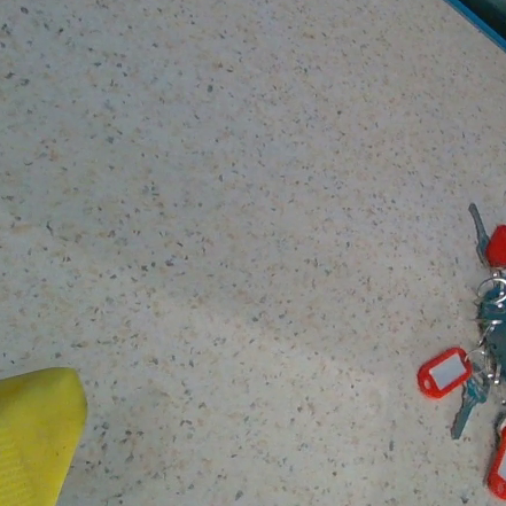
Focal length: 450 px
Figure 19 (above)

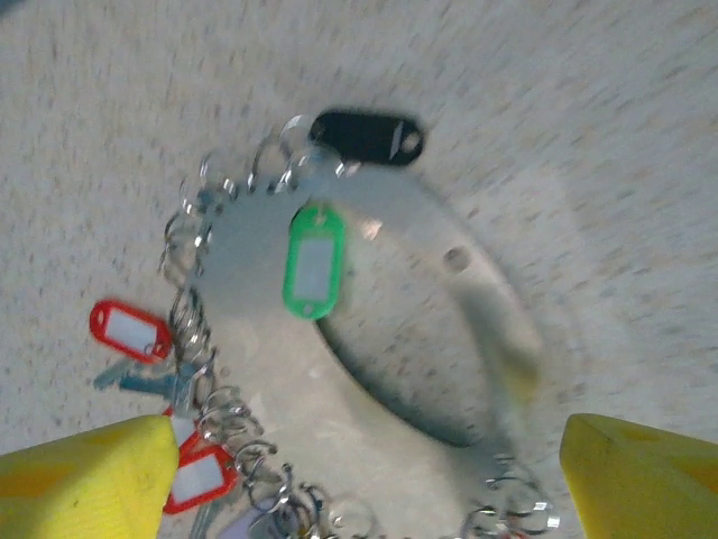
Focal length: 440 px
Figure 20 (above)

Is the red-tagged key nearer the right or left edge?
Left.
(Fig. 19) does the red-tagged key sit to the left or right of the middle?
Right.
